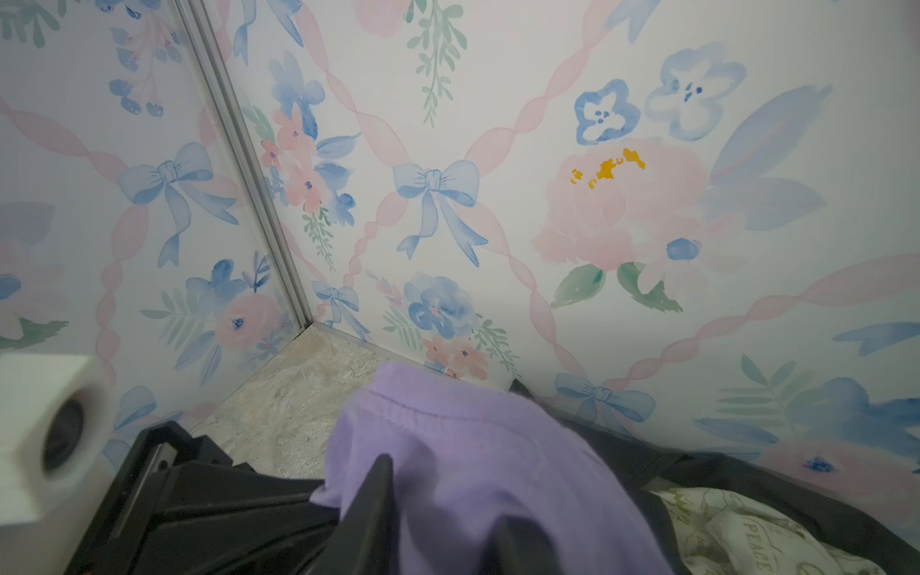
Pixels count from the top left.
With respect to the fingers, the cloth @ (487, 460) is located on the right.
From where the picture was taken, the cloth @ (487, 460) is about eight centimetres away.
